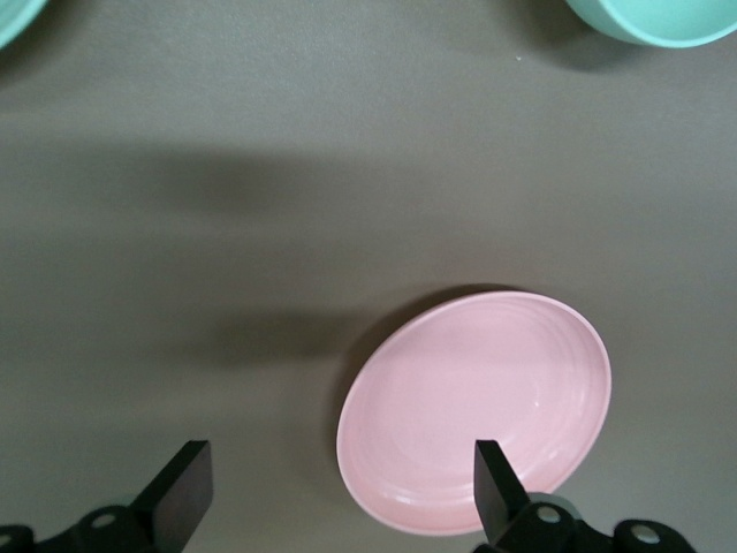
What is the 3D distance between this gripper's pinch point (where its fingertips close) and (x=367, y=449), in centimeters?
15.3

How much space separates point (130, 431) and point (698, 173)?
1.342 feet

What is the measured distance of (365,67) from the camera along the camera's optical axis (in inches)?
9.14

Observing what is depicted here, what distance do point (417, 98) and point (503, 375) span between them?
0.20 meters

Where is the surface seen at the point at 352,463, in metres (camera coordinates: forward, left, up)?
(0.298, 0.013, -0.122)

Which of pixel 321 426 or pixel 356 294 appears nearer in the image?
pixel 356 294

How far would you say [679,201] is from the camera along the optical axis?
0.31m

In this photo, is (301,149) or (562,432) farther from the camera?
(562,432)

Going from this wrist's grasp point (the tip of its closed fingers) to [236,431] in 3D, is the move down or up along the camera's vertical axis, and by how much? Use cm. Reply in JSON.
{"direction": "down", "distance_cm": 3.6}

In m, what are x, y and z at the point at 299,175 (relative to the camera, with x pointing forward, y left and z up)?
(0.244, 0.039, 0.058)

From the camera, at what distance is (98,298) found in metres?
0.24

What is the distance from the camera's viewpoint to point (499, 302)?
0.28 meters

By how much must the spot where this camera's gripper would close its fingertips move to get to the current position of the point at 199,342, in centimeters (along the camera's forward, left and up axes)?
(10.0, 9.2, 2.6)

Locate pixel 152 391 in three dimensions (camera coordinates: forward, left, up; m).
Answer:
(0.267, 0.132, -0.066)

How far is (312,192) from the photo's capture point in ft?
0.82

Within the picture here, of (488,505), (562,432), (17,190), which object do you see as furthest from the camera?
(562,432)

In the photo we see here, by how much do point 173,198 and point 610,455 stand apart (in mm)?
397

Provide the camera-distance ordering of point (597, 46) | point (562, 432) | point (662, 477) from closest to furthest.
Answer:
1. point (597, 46)
2. point (562, 432)
3. point (662, 477)

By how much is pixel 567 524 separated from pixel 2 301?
0.900 ft

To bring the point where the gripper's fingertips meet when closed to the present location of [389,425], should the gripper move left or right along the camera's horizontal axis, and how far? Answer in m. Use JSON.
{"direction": "right", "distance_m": 0.023}

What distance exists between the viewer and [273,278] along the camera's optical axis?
0.856ft

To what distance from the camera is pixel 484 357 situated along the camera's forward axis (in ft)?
1.02

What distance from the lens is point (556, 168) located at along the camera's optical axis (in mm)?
277

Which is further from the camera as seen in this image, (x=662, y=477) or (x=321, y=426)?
(x=662, y=477)

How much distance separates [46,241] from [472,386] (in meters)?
0.27

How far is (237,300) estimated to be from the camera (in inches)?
10.25

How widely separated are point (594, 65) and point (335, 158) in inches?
6.38
